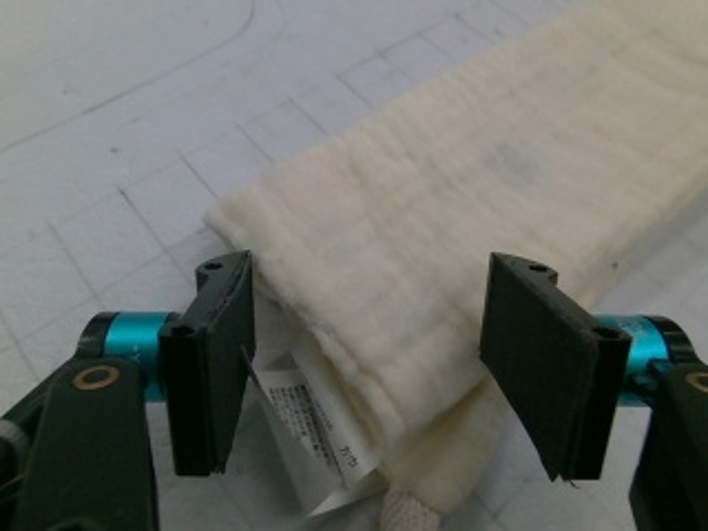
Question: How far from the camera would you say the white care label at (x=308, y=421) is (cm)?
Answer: 9.4 cm

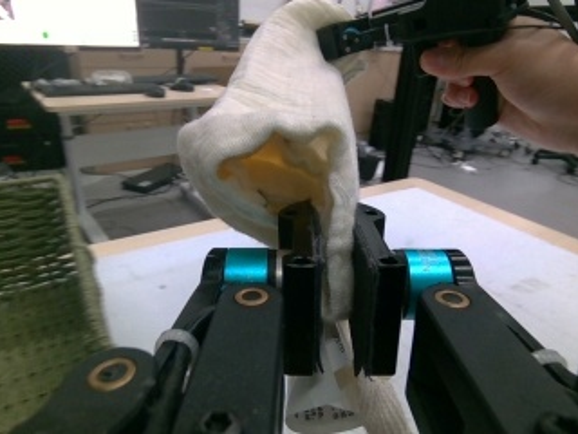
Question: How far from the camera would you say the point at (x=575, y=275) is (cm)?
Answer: 49.1 cm

